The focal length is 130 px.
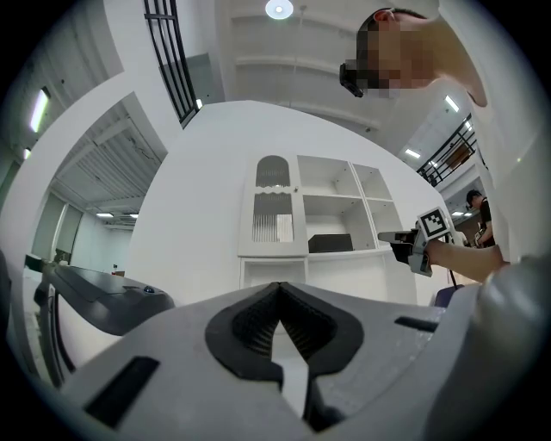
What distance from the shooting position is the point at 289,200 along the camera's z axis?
63.0 centimetres

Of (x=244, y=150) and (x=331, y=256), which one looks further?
(x=244, y=150)

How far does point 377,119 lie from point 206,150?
257.59 inches

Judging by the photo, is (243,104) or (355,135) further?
(243,104)

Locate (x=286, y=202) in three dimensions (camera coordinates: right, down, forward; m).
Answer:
(0.046, -0.082, 0.623)

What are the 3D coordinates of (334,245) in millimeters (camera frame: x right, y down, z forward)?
(287, 126, 608)

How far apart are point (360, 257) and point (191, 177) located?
1453 millimetres

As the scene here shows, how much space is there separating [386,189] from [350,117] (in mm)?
5448

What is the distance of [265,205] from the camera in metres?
0.615

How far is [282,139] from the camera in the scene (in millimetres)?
1252

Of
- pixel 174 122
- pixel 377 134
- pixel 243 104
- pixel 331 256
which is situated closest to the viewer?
pixel 331 256

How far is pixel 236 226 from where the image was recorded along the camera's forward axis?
0.837 m

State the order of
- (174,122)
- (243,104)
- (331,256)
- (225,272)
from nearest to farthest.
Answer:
1. (331,256)
2. (225,272)
3. (174,122)
4. (243,104)

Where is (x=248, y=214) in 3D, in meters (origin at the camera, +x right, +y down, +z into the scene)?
(-0.131, -0.027, 0.592)

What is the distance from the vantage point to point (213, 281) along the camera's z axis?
2.279ft

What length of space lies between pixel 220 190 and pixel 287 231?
2.196 ft

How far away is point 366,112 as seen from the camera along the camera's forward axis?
143.48 inches

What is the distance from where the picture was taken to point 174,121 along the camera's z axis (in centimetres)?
109.7

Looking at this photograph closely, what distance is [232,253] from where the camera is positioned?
768 millimetres

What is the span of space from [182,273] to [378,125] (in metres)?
7.391

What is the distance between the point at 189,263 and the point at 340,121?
20.482ft

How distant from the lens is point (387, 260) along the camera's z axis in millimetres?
765

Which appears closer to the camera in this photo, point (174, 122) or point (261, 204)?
point (261, 204)
